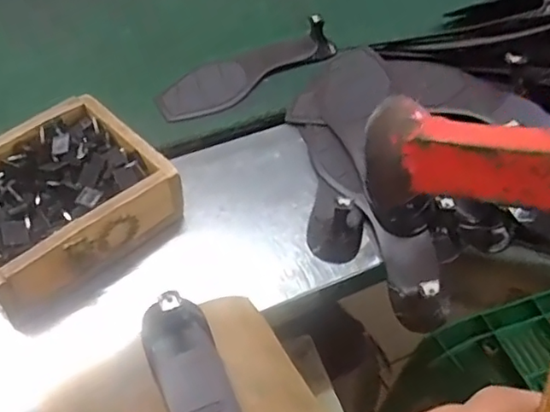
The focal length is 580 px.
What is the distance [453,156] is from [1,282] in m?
0.361

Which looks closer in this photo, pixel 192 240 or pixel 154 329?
pixel 154 329

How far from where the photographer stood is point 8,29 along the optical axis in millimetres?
748

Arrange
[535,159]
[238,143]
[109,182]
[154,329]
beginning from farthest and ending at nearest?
[238,143]
[109,182]
[154,329]
[535,159]

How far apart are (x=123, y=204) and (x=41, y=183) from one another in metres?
0.090

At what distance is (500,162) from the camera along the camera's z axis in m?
0.159

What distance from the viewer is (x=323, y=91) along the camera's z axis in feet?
2.125

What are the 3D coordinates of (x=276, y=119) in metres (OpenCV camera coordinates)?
(0.001, -0.095, 0.635)

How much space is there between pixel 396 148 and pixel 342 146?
0.406m

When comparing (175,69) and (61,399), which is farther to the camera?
(175,69)

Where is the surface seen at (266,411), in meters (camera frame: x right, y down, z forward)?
(-0.007, 0.140, 0.396)

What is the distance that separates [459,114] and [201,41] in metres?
0.356

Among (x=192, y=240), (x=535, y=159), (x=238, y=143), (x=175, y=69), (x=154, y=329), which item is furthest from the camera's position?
(x=175, y=69)

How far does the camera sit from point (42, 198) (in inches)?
19.46

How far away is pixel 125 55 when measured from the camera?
2.358 ft

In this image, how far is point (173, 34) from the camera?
756 mm

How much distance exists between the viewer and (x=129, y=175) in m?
0.494

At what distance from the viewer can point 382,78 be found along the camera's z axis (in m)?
0.615

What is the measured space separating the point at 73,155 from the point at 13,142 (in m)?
0.055

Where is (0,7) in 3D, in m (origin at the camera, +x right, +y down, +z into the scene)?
(-0.386, -0.280, 0.776)

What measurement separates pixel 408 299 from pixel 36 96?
48.2 cm

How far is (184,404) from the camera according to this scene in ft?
1.285

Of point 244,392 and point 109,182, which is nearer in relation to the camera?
point 244,392
